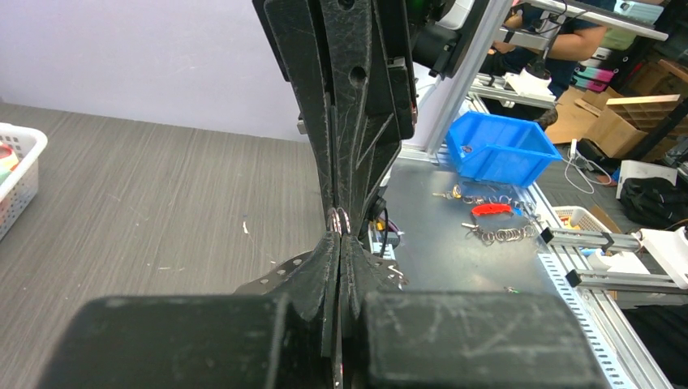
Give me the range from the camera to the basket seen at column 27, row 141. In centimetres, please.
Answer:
54.6 cm.
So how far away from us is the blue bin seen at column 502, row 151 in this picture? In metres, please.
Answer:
0.830 m.
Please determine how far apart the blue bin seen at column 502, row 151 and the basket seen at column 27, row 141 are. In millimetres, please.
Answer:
921 mm.
